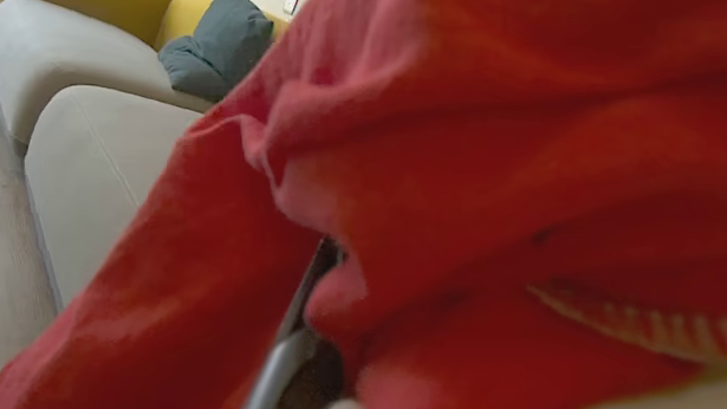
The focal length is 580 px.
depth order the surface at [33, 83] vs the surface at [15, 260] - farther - the surface at [33, 83]
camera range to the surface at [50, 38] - 162 centimetres
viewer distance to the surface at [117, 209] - 91 centimetres
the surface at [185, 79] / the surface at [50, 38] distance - 39 centimetres
